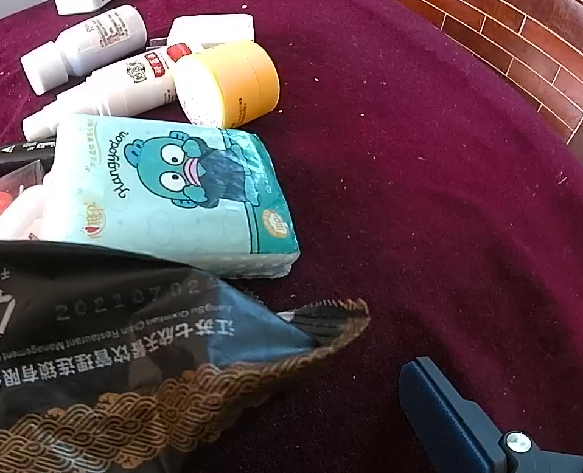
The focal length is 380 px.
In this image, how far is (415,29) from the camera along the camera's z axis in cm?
25.9

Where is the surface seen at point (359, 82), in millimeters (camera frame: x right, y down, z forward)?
(42, -89, 204)

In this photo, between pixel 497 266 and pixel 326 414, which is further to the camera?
pixel 497 266

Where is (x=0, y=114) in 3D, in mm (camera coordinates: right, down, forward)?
(-172, -78, 167)

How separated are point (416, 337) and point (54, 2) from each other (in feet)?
1.409

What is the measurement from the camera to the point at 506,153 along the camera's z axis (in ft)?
0.599

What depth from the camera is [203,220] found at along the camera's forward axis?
10.2 centimetres

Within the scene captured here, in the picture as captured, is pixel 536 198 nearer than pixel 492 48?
Yes

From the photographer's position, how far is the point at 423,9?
751 mm

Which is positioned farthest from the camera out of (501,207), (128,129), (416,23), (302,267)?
(416,23)

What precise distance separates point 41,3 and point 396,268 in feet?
1.403

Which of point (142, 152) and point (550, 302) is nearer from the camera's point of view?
point (142, 152)

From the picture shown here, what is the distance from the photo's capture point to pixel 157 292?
8.0 centimetres

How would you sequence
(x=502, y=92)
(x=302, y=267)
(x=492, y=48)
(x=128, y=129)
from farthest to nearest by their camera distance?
(x=492, y=48) → (x=502, y=92) → (x=302, y=267) → (x=128, y=129)

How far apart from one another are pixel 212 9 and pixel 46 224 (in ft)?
0.806

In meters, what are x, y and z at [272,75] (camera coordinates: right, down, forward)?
(-0.007, -0.068, 0.149)

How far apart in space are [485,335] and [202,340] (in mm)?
101

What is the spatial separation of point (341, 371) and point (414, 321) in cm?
3.1

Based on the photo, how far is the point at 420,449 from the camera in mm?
96

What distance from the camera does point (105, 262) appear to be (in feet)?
0.250

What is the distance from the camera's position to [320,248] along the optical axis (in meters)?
0.134

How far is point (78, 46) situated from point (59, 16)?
15.7 cm

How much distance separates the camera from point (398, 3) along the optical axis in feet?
0.964
